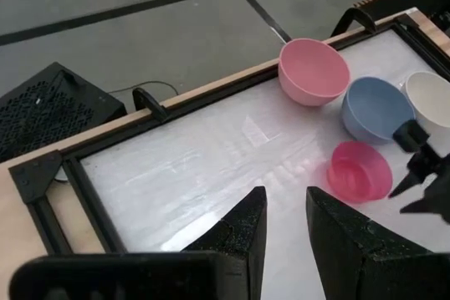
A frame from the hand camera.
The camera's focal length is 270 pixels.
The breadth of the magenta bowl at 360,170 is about 12.9 centimeters.
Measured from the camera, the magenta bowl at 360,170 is 54.1 centimeters away.
